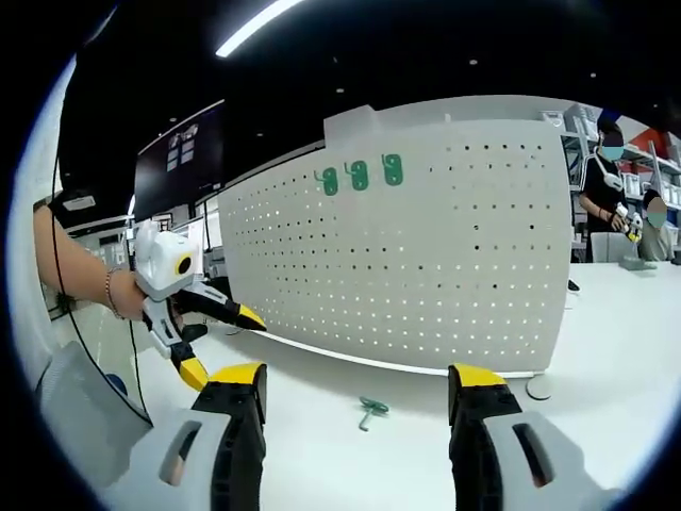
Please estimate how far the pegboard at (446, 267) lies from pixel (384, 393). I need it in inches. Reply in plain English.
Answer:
Measured in 3D, the distance from the pegboard at (446, 267) to pixel (384, 393) is 8.1 in.
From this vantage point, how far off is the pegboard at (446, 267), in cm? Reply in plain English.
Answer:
The estimated depth of the pegboard at (446, 267) from the camera is 28.2 cm.
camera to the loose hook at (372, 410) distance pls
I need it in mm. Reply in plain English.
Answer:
The loose hook at (372, 410) appears at a camera distance of 257 mm.
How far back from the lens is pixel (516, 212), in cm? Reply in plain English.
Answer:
From the lens, pixel (516, 212) is about 22.3 cm away.
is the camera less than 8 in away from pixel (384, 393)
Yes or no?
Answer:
No.
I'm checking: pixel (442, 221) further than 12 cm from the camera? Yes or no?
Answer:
Yes.
